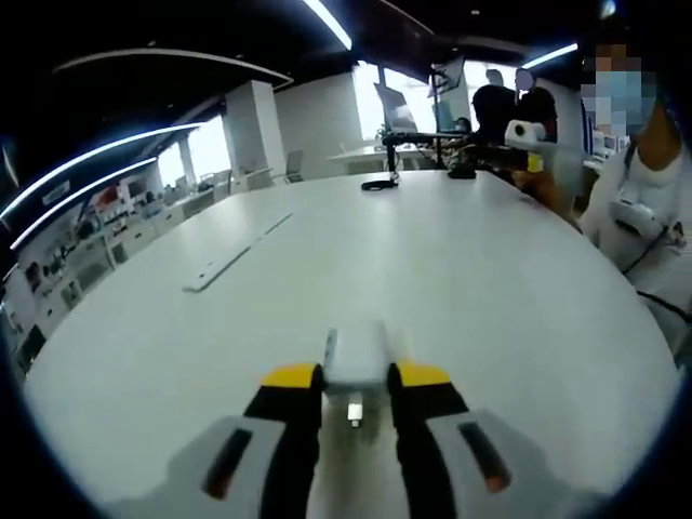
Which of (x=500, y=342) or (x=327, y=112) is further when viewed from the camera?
(x=327, y=112)

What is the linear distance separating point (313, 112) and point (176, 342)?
208.91 inches

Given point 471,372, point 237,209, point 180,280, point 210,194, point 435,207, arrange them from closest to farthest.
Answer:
point 471,372 → point 180,280 → point 435,207 → point 237,209 → point 210,194

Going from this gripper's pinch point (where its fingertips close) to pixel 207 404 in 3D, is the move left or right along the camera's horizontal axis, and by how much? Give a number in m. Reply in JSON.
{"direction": "left", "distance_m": 0.104}

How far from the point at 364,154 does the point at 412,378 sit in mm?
2286

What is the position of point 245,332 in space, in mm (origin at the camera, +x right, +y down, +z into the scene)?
(-97, 68, 186)

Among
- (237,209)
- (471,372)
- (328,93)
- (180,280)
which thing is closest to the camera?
(471,372)

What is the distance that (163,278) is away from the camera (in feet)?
1.031

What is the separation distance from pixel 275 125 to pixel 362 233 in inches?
183.37

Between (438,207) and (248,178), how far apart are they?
3251 millimetres

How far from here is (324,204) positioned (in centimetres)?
51.1

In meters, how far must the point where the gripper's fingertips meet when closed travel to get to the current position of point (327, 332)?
0.056

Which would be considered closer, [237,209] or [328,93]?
[237,209]

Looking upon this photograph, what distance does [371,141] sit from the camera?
14.207ft

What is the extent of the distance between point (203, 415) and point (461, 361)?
0.187 metres

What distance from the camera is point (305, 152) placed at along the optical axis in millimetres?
4743

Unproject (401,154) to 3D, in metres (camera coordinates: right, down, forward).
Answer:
(0.450, -0.932, 1.850)

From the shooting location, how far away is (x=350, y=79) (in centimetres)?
373.1

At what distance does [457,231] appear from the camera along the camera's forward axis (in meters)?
0.295

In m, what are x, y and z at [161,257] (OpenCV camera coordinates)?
(-0.472, -0.002, 0.422)

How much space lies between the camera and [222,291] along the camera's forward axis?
253 mm

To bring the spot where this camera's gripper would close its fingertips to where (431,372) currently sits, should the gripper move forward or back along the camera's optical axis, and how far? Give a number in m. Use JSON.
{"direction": "back", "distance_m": 0.041}

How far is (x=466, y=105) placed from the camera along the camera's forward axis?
3.384 m

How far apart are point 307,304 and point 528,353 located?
0.642 feet

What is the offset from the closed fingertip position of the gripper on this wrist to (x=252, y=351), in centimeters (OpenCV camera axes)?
(-7.9, 2.7, 4.1)

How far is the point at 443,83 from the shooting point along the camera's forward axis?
49.53 inches

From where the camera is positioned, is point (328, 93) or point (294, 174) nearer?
point (294, 174)
